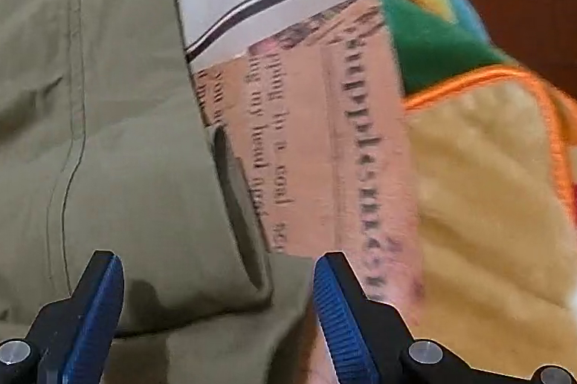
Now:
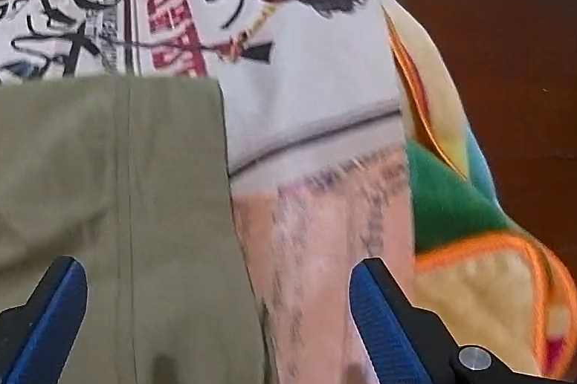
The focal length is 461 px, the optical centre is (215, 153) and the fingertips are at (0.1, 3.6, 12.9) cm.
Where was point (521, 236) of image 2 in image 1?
[520, 69]
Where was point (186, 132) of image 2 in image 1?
[136, 4]
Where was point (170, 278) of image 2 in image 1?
[125, 132]
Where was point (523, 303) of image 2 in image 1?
[535, 139]
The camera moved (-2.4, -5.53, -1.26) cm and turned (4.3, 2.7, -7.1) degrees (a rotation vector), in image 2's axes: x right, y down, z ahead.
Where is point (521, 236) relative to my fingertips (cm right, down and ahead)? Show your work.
Same point in image 1: (520, 69)
Lens distortion: too large to triangulate
Depth: about 21.0 cm
Right of the camera: about 16.9 cm
Down from the camera: about 4.6 cm
From the fingertips = (right, down, depth) - fingertips = (16.9, 4.6, 21.0) - (0.1, 3.6, 12.9) = (16.8, 1.0, 8.1) cm
Between the fingers? no
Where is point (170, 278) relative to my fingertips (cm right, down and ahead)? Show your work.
Same point in image 1: (125, 132)
Lens distortion: small
Without the rotation = (125, 132) rotated by (-4.3, -2.7, 7.1) degrees = (104, 154)
Disparity in y = 154 - 278 = -124 px
Pixels from centre = 154 - 153 = 1 px
Depth = (focal length * move down - pixels from centre * move ahead) / disparity = (461 * (-5.53) - 1 * (-1.26)) / (-124) = (-2549.33 - (-1.26)) / (-124) = -2548.07 / (-124) = 20.5 cm
Right of the camera: about -2.1 cm
Down from the camera: about 5.8 cm
From the fingertips = (right, down, depth) - fingertips = (-2.1, 5.8, 20.5) - (0.1, 3.6, 12.9) = (-2.2, 2.2, 7.6) cm
Between the fingers? no
